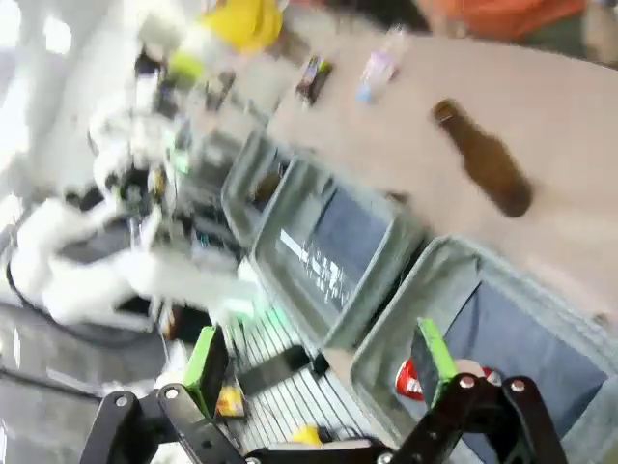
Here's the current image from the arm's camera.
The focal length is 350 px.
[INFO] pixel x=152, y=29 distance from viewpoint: 4.076 m.
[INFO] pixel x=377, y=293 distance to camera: 0.452 m.
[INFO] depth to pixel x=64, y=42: 2.767 m.
